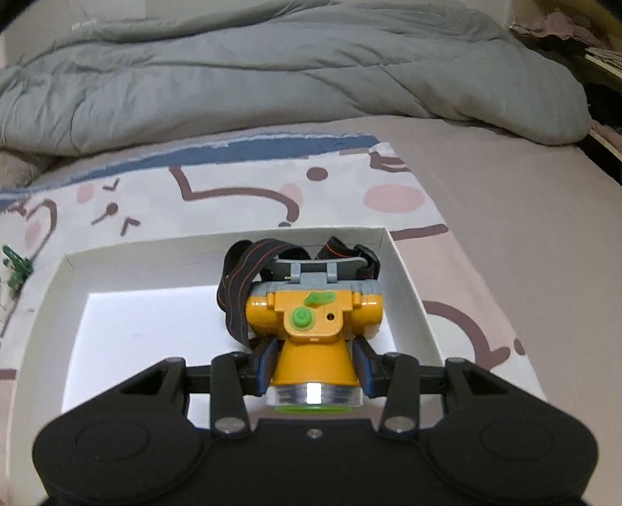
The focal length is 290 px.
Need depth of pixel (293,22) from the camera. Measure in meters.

0.518

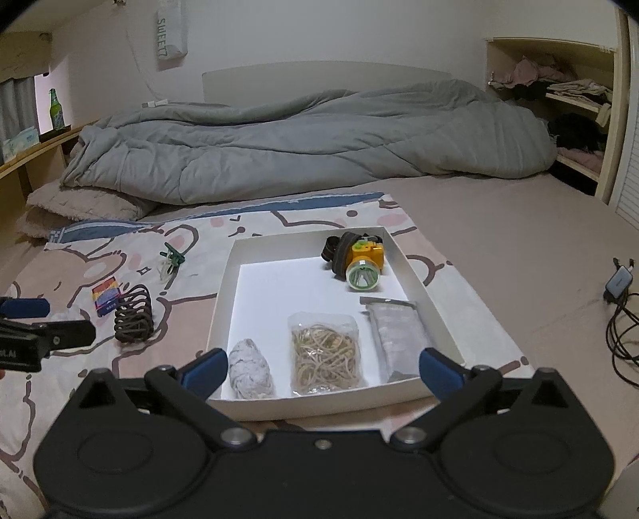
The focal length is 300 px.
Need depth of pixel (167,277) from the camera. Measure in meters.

0.502

